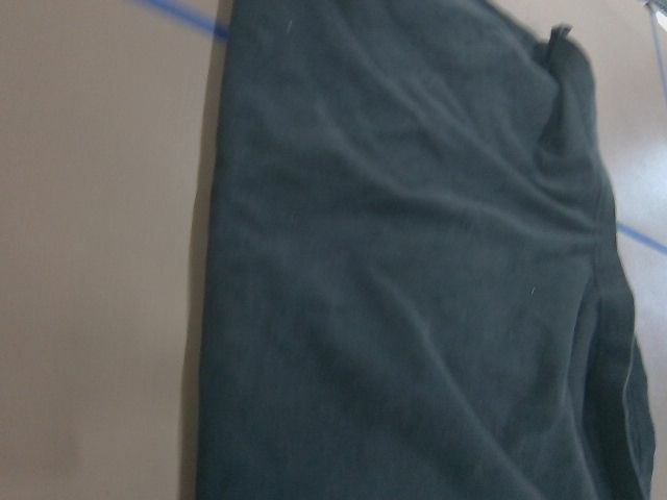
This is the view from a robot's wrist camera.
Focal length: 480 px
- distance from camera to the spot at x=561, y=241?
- 39.6cm or so.
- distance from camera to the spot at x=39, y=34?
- 20.6cm or so.
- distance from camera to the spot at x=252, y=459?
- 21.0cm or so.
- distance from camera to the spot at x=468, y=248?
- 32.5cm or so.
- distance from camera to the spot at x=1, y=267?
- 17.8cm or so.
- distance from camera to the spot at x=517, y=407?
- 31.5cm or so.
